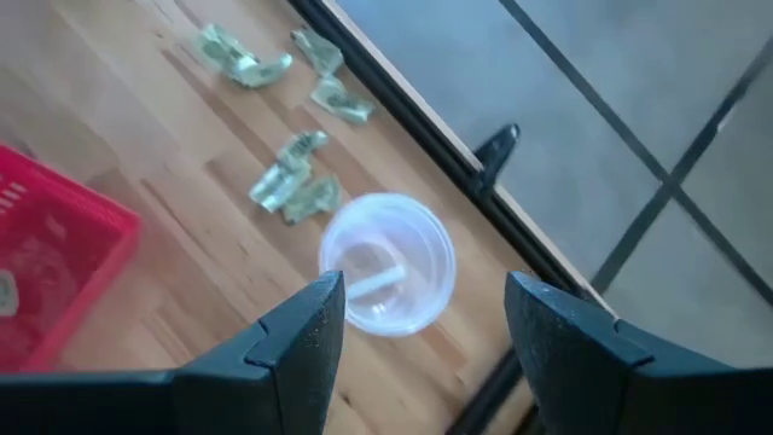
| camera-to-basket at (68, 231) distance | 31.3cm |
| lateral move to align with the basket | 27.4cm to the left |
